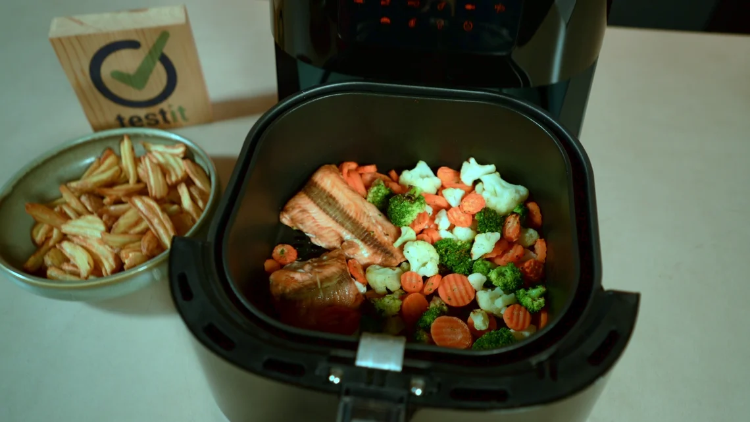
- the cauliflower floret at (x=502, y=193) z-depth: 60.4 cm.
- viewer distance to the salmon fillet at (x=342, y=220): 60.1 cm.
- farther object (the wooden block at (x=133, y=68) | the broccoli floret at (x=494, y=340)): The wooden block.
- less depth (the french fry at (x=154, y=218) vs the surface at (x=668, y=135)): The french fry at (x=154, y=218).
